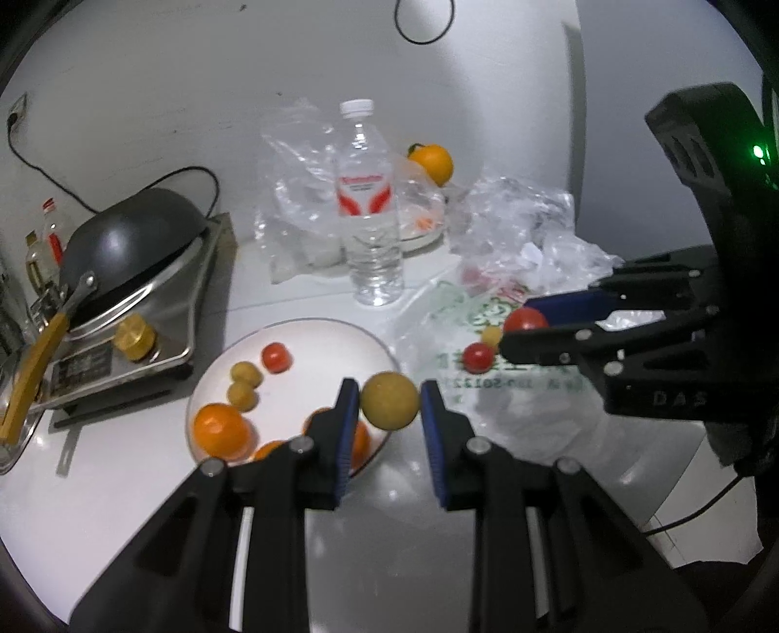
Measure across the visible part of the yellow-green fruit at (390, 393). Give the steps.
True size ≈ 2.4 cm
Edges: (390, 371), (390, 431)
Apparent size = 431 − 371 = 60 px
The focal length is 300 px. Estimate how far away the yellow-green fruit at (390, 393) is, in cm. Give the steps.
Depth = focal length × true size / apparent size = 300 × 2.4 / 60 = 12.0 cm
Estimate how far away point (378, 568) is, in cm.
12.9
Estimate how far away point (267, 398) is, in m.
0.234
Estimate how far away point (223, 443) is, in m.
0.165
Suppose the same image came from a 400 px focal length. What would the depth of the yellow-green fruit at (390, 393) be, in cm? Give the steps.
Depth = focal length × true size / apparent size = 400 × 2.4 / 60 = 16.0 cm
